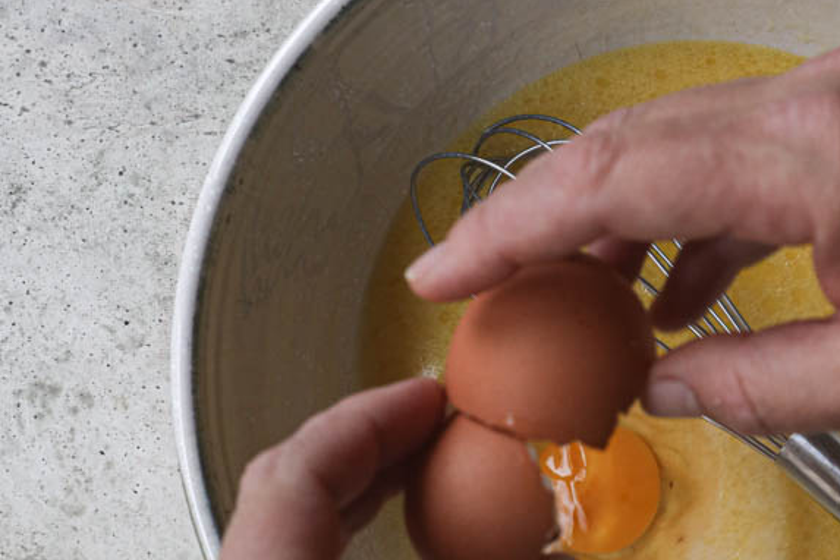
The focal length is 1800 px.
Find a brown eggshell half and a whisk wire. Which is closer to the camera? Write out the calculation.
Brown eggshell half: pixel (553, 352), depth ≈ 39.5 cm
Whisk wire: pixel (837, 468), depth ≈ 49.3 cm
Depths: 39.5 < 49.3
Closer to the camera: brown eggshell half
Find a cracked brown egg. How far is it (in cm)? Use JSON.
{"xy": [538, 428], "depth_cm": 39.8}
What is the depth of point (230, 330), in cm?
47.9
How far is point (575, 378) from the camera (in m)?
0.40
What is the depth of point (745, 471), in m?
0.53
